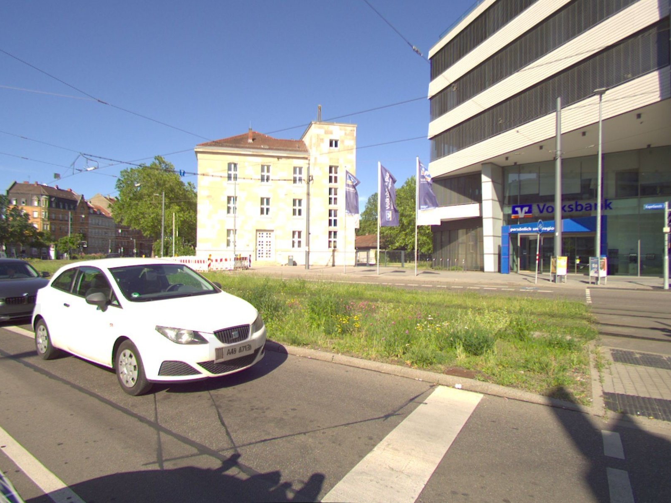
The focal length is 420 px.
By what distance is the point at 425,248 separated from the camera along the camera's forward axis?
6981 centimetres

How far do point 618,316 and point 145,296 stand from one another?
32.7 ft

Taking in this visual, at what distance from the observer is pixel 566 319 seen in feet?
29.1

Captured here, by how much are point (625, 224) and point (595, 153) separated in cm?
684

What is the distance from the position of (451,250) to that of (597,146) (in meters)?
14.9

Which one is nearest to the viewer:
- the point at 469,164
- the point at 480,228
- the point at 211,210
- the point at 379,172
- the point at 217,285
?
the point at 217,285

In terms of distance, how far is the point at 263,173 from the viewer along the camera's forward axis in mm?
47439

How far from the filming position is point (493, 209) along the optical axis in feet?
108

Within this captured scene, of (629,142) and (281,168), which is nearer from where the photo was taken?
(629,142)

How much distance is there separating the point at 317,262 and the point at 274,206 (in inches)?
301

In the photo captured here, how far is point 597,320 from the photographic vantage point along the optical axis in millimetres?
9194

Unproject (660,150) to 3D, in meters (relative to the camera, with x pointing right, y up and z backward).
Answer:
(20.93, 6.33, -28.51)

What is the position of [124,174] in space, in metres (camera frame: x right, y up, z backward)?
(-35.41, 12.60, -67.84)

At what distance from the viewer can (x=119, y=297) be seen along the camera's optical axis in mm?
4546

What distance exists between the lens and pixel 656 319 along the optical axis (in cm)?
937

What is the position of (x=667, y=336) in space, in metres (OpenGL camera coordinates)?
(5.52, -1.39, -7.39)

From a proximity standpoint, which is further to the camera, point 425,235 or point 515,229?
point 425,235

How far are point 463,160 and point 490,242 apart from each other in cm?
671

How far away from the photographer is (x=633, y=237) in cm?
3288

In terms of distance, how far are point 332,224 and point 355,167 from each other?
6784 millimetres

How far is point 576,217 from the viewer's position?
2898 centimetres

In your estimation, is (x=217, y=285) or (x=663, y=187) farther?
(x=663, y=187)

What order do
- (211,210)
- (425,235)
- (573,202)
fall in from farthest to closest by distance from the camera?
(425,235) > (211,210) > (573,202)
